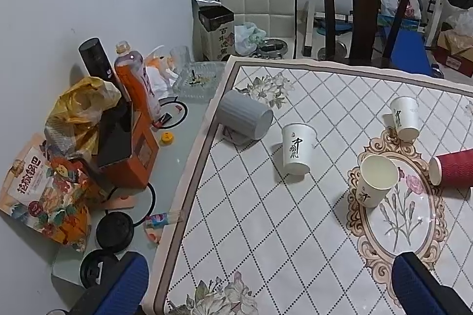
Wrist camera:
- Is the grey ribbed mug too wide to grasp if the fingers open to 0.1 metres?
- no
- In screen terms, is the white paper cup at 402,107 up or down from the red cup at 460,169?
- up
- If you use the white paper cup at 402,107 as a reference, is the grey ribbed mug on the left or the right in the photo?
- left
